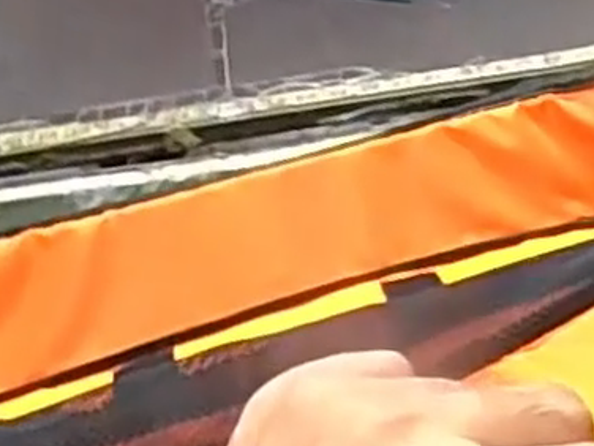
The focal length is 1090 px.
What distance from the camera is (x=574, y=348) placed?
389 millimetres

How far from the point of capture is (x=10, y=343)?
2.291 feet

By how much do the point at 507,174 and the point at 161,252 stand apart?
23.7 cm

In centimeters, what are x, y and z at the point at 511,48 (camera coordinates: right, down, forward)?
(18.5, -15.1, 92.4)

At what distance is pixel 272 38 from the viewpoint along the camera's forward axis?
0.932m

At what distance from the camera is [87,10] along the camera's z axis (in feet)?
3.300

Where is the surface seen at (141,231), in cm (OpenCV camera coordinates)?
(-9.7, 0.5, 70.0)

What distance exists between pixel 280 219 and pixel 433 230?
4.21 inches

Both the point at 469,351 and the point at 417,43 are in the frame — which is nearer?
the point at 469,351

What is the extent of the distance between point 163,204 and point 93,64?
0.950 ft

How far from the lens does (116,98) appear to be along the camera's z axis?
2.950ft

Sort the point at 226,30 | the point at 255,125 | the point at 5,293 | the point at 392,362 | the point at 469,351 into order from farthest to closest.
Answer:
1. the point at 226,30
2. the point at 255,125
3. the point at 5,293
4. the point at 469,351
5. the point at 392,362

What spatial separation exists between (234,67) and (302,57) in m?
0.057

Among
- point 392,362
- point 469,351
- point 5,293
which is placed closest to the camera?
point 392,362

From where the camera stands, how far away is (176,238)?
2.305 ft

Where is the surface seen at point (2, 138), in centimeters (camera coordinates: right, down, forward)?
(-22.4, -6.5, 86.5)

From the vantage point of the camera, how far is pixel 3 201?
84.3 centimetres

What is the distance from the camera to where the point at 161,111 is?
87.4 centimetres

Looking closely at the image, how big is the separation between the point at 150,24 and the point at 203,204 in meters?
0.327

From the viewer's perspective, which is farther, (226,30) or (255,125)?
(226,30)

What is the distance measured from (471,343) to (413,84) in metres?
0.504

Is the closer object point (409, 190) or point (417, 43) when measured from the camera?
point (409, 190)

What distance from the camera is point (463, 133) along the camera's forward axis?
73.1 centimetres
